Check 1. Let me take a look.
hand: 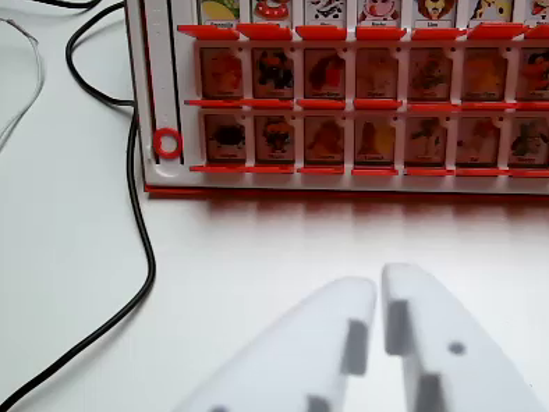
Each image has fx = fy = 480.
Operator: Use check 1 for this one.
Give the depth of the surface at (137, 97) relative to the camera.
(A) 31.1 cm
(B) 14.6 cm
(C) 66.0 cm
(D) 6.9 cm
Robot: A
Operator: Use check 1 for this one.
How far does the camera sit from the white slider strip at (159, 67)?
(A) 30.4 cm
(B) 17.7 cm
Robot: A
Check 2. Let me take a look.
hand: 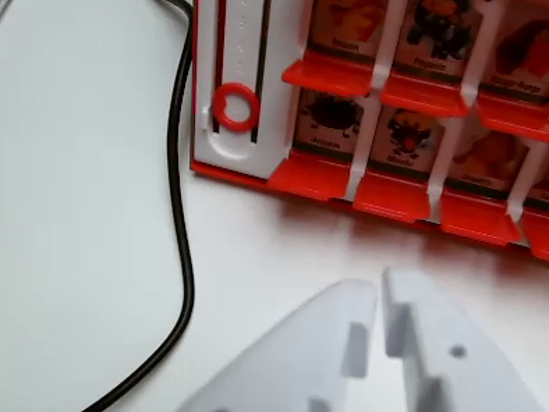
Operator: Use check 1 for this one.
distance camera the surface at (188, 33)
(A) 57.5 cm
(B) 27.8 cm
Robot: B
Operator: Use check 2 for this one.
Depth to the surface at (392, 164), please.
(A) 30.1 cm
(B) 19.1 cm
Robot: B
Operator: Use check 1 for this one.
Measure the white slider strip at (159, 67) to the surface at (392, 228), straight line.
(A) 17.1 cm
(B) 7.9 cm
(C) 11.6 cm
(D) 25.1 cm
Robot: A
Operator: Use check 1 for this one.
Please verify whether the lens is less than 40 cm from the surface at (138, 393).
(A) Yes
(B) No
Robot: A
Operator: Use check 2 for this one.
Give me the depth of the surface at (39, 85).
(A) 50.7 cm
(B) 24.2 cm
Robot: B
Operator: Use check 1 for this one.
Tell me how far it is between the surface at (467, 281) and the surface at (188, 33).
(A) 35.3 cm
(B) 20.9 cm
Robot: B
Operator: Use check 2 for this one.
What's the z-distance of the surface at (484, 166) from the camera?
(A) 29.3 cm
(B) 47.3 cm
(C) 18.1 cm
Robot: C
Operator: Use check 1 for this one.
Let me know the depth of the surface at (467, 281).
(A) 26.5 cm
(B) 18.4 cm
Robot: A
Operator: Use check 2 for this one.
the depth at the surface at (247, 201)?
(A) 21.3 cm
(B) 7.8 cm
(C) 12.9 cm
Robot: A
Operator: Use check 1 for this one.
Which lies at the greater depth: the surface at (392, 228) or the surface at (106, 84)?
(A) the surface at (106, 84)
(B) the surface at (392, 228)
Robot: A
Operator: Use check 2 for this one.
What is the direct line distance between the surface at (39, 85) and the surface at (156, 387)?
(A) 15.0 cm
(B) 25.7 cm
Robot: A
